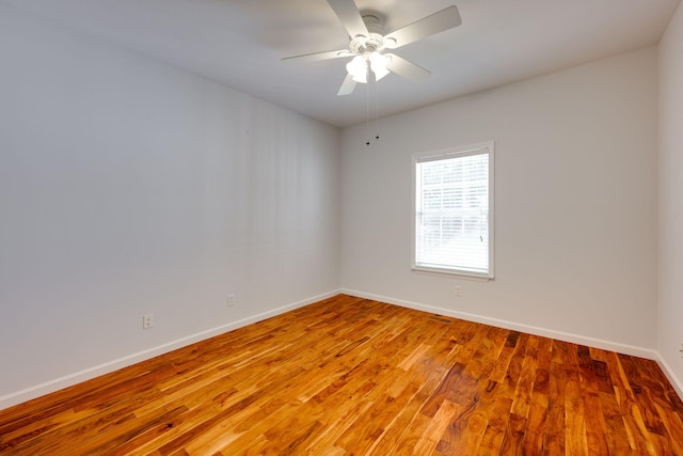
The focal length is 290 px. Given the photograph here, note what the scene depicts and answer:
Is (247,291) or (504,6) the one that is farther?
(247,291)

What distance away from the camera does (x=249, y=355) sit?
2611 millimetres

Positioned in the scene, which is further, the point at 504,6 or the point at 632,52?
the point at 632,52

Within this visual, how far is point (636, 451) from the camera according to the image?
1.53 m

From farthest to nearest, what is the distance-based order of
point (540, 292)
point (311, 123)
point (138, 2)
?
point (311, 123)
point (540, 292)
point (138, 2)

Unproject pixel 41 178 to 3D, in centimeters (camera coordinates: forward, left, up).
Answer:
(204, 210, 34)

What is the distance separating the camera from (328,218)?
14.6 feet

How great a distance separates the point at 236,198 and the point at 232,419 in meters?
2.15

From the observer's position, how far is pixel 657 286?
8.03 feet

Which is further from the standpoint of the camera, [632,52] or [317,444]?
[632,52]

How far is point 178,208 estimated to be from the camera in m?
2.76

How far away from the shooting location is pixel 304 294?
4074mm

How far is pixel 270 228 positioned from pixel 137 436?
91.1 inches

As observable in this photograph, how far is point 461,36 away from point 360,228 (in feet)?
8.87

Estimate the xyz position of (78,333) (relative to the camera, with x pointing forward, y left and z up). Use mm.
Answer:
(2191, 1979, -795)

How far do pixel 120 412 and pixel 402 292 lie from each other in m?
3.12

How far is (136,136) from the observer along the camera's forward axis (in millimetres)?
2473

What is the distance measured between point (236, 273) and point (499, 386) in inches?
104

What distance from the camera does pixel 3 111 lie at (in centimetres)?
191

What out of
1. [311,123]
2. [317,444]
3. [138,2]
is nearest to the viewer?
[317,444]

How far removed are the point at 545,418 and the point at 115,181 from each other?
350 centimetres

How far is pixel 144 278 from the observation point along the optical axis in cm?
254

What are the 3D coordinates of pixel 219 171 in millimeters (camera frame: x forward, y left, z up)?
(3080, 1292, 598)
